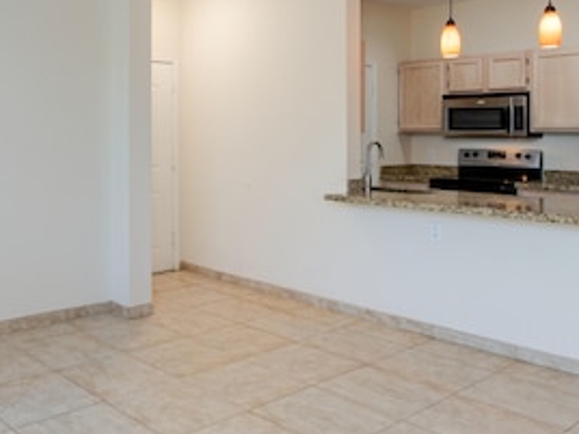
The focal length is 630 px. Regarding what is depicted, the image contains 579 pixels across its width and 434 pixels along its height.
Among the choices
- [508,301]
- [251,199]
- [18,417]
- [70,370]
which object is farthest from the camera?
[251,199]

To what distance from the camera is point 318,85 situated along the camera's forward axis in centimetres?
519

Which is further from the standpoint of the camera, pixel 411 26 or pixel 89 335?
pixel 411 26

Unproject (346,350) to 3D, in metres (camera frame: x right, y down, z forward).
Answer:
(0.32, 0.84, 4.42)

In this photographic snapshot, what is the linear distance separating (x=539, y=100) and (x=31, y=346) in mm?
4982

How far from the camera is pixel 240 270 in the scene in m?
5.93

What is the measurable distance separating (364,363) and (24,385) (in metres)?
2.04

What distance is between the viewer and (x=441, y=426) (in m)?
3.44

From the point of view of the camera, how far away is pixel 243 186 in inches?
230

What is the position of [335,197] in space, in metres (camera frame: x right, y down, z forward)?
(0.31, -0.17, 5.11)

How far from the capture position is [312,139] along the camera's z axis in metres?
5.29

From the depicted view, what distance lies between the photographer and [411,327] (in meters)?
4.99

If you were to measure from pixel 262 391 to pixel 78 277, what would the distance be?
5.87 feet

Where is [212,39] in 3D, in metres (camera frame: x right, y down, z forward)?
(-0.73, -1.68, 5.87)

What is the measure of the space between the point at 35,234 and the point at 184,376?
1.52 m

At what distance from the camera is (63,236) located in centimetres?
447

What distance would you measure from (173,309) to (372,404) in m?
1.95

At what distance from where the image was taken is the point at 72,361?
3.79 m

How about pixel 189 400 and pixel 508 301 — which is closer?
pixel 189 400

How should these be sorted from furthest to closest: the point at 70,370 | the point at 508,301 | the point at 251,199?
the point at 251,199 → the point at 508,301 → the point at 70,370

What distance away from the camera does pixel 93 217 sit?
4663 millimetres

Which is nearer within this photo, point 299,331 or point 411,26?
point 299,331

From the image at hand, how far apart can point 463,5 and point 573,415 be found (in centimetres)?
465
